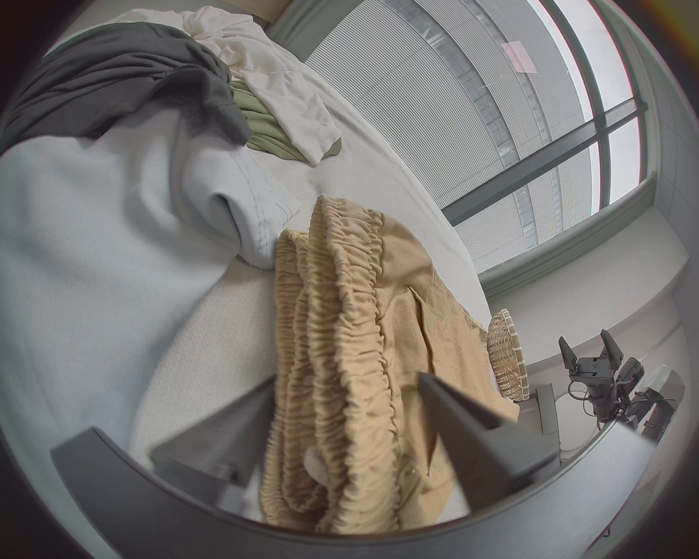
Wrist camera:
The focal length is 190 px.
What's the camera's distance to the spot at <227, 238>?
73 mm
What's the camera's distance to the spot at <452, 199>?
1208 mm
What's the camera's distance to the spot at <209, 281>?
66 mm
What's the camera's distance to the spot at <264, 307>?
87 mm
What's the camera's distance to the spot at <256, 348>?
76 mm
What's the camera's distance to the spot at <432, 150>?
957 mm
